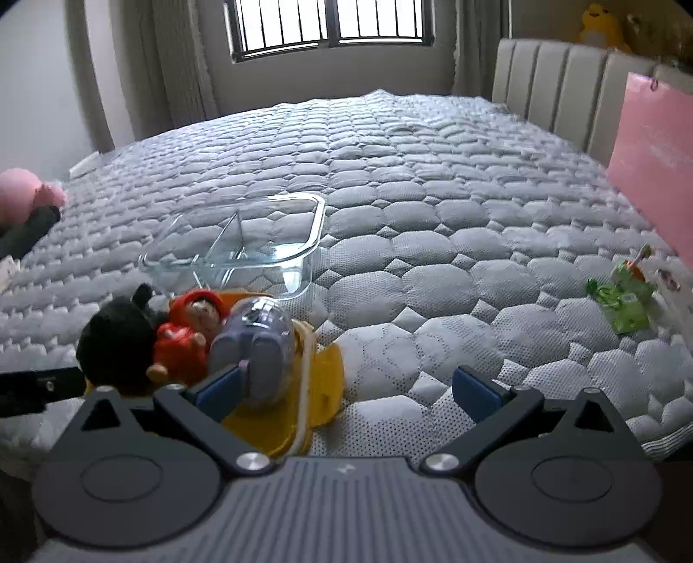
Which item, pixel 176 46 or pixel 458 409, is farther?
pixel 176 46

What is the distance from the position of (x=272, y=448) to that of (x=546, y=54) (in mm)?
1289

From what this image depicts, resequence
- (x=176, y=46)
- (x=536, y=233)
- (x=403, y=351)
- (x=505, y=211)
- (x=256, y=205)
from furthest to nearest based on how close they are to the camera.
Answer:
1. (x=176, y=46)
2. (x=256, y=205)
3. (x=505, y=211)
4. (x=536, y=233)
5. (x=403, y=351)

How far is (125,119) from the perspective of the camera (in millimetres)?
1340

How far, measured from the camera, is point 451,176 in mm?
488

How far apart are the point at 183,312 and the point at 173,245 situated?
224 mm

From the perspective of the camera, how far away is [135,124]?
4.788ft

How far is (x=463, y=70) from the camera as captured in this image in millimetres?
1603

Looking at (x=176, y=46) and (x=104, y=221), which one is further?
(x=176, y=46)

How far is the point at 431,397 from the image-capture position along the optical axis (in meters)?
0.21

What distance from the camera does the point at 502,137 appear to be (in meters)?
0.67

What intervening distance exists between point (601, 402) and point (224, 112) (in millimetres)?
2414

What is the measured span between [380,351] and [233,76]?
2252 millimetres

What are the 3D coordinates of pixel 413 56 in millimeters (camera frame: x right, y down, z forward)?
(443, -1542, 1667)

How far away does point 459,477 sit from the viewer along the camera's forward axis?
5.1 centimetres

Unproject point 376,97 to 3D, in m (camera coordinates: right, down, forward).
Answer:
(0.117, -0.758, 1.096)

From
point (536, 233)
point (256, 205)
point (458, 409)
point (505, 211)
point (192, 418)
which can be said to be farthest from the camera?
point (256, 205)

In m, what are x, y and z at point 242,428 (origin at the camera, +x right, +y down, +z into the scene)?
(-0.072, 0.095, 0.202)

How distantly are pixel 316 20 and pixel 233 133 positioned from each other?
1.47m

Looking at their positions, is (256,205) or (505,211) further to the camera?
(256,205)

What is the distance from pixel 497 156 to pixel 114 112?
1854mm

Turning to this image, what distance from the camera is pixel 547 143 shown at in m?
0.66

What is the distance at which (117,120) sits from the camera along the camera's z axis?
1.26 meters
